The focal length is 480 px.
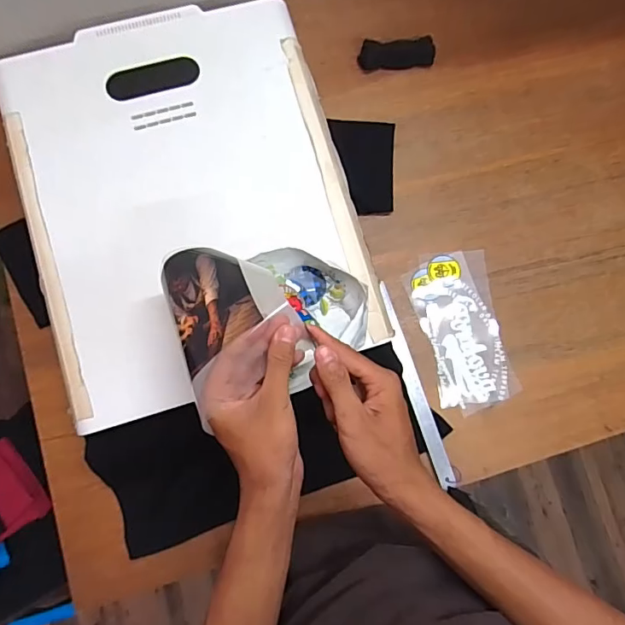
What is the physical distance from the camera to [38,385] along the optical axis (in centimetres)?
73.6

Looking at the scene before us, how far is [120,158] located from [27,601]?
2.698 ft

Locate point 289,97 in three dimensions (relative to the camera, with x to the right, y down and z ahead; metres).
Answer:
(-0.030, -0.287, 0.643)

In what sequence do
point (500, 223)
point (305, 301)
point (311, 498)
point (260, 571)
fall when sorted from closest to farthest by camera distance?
point (260, 571), point (305, 301), point (311, 498), point (500, 223)

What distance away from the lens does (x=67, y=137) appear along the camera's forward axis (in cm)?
61.1

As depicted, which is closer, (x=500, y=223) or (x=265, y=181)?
(x=265, y=181)

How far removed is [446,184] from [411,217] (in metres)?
0.085

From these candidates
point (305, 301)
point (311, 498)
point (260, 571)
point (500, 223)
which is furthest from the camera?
point (500, 223)

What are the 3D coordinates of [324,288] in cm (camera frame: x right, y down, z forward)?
(1.4, -3.0, 59.5)

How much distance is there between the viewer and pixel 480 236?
31.80 inches

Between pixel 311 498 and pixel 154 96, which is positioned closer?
pixel 154 96

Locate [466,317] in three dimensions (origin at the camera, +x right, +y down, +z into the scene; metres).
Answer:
(0.249, 0.008, 0.777)

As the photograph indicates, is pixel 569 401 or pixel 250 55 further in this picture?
pixel 569 401

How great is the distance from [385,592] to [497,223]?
0.636 metres

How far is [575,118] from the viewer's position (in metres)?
0.856

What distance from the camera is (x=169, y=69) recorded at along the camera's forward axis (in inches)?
25.33

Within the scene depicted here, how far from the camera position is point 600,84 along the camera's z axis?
2.839 feet

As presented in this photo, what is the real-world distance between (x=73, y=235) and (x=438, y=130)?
0.602 m

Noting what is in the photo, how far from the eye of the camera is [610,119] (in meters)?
0.856

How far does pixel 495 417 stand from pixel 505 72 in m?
0.617

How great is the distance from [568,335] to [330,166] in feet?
1.578

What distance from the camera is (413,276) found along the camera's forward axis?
0.791 m

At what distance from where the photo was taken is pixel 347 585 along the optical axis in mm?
368
